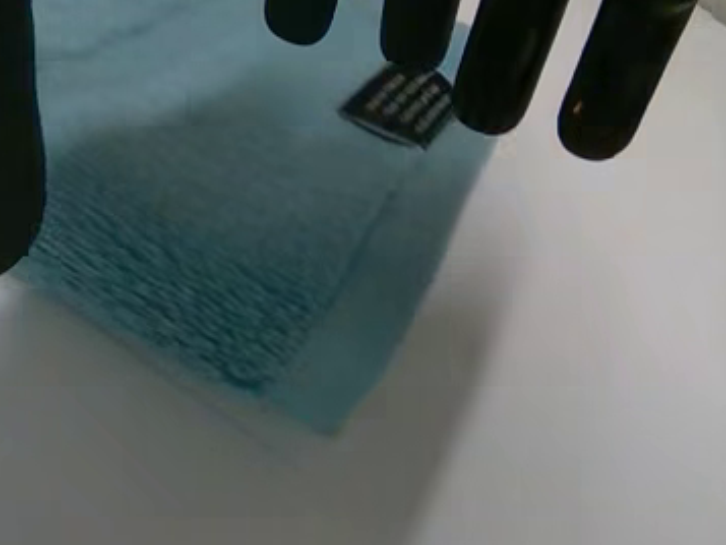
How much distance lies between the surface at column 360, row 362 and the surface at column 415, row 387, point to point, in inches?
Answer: 0.6 inches
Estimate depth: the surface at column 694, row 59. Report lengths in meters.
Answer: 0.485 meters
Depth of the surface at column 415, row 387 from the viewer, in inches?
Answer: 7.6 inches
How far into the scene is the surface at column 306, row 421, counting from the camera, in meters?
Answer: 0.171 meters
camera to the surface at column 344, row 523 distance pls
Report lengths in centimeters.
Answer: 16.0 centimeters
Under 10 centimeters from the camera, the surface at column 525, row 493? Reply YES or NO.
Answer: NO
